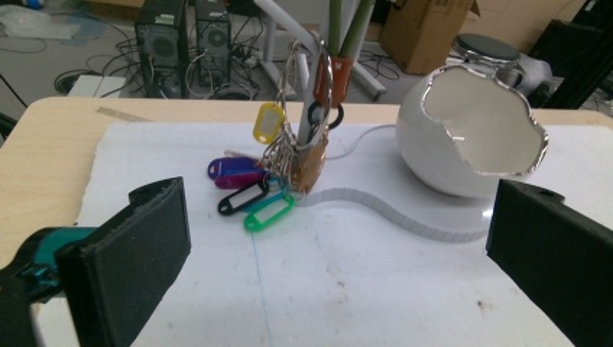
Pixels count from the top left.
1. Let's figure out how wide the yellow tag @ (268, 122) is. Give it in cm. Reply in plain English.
A grasp on the yellow tag @ (268, 122) requires a jaw opening of about 2.4 centimetres.
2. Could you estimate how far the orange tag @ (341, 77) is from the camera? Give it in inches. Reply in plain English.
Measured from the camera, the orange tag @ (341, 77) is 8.3 inches away.
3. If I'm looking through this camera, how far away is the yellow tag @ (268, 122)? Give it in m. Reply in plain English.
The distance from the camera to the yellow tag @ (268, 122) is 0.273 metres.
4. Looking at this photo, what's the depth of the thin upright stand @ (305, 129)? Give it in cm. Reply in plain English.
The distance from the camera to the thin upright stand @ (305, 129) is 24.9 centimetres.
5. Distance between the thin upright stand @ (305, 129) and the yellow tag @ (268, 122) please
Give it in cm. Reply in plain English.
The 3D distance between the thin upright stand @ (305, 129) and the yellow tag @ (268, 122) comes to 4.2 centimetres.
